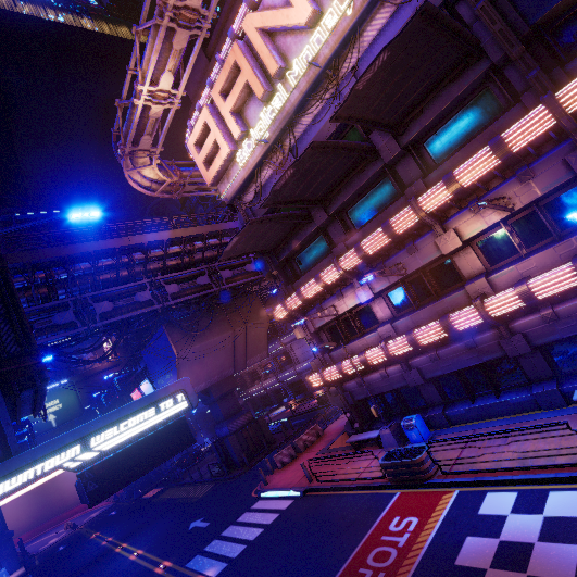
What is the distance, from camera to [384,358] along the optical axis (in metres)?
16.8

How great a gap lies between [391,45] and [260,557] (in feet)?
62.4

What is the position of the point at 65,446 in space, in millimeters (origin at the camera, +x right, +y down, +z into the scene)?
(-4822, 3411, 7876)

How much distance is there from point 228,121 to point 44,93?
6537 cm

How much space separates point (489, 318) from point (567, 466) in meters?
5.06

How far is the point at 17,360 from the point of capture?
30.0 ft

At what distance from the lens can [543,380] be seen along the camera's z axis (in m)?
13.1

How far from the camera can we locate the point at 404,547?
413 inches

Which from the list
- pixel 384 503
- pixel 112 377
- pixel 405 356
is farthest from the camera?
pixel 112 377

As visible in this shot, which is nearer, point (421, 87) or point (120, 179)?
point (421, 87)

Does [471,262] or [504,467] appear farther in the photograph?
[471,262]

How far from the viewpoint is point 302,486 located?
1896 centimetres

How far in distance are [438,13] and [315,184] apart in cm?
774

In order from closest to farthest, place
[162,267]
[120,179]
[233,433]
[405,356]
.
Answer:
1. [405,356]
2. [162,267]
3. [233,433]
4. [120,179]

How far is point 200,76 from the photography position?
25337 mm

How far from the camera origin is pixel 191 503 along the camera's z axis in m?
28.9

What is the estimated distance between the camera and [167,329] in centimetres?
2935

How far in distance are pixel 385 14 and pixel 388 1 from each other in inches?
17.3

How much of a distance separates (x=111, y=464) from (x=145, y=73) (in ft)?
67.1

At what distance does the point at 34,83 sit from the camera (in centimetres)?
6115

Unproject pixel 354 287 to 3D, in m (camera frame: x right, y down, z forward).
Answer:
(3.48, -0.08, 17.96)

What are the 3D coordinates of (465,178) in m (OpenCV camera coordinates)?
(6.39, -3.96, 12.15)
